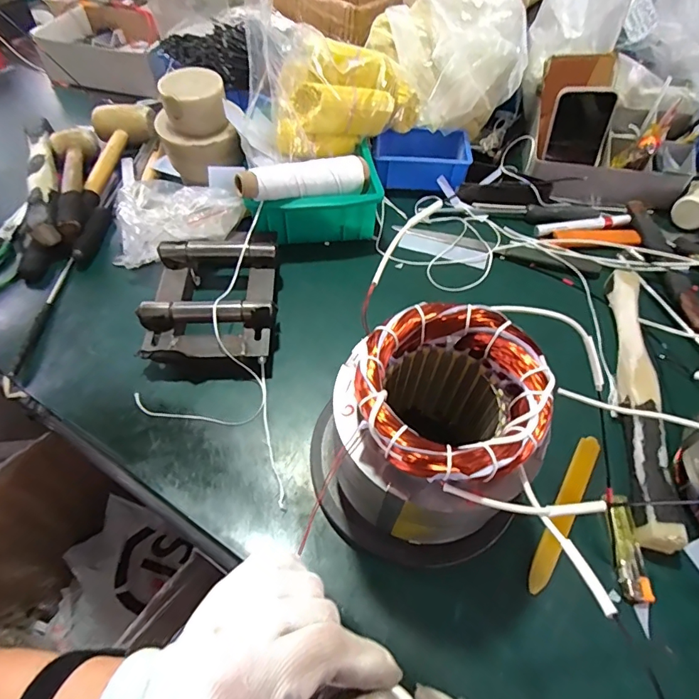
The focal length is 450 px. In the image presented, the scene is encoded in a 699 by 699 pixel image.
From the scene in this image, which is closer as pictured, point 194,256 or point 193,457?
point 193,457

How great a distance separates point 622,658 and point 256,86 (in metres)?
0.668

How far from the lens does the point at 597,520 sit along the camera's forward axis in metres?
0.407

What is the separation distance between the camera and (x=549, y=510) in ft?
0.845

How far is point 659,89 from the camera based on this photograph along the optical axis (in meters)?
0.652

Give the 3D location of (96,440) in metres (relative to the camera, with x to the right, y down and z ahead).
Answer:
(-0.253, 0.091, 0.454)

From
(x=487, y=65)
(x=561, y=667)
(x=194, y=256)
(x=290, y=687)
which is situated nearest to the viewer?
(x=290, y=687)

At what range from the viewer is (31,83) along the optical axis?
0.845 m

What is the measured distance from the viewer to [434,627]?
14.18 inches

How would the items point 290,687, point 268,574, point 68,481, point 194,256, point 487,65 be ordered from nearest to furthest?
1. point 290,687
2. point 268,574
3. point 194,256
4. point 487,65
5. point 68,481

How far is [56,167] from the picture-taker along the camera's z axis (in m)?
0.659

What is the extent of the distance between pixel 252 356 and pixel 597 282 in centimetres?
45.5

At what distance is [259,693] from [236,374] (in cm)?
33.7

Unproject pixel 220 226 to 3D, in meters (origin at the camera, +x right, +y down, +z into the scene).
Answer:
(-0.163, -0.156, 0.573)

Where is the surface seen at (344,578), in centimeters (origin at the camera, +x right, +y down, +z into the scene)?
(-0.4, 19.4, 38.4)

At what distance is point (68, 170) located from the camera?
655 millimetres

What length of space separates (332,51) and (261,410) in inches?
18.60

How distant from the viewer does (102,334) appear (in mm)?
523

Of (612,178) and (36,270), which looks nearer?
(36,270)

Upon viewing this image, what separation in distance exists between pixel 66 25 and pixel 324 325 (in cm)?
84.1

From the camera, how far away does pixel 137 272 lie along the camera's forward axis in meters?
0.570

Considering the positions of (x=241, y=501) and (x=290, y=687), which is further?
(x=241, y=501)

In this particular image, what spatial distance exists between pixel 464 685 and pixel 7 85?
115.1cm
